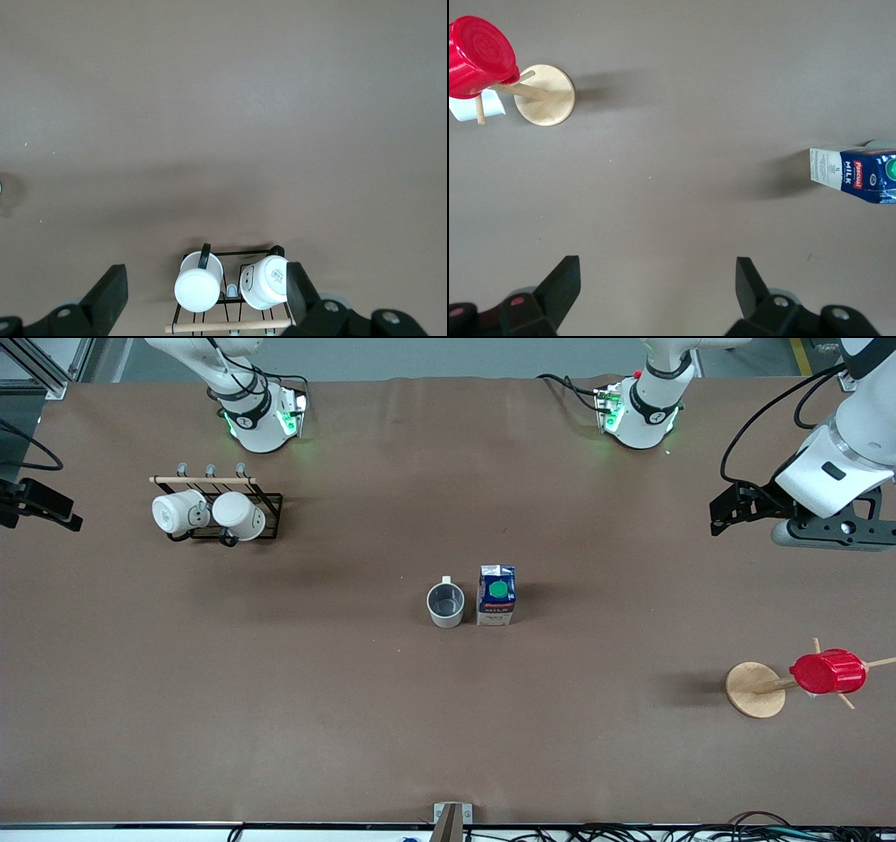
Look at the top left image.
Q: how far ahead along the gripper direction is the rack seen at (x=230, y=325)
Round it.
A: approximately 12 in
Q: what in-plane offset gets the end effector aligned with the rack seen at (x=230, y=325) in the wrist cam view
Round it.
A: right 1 in, down 10 in
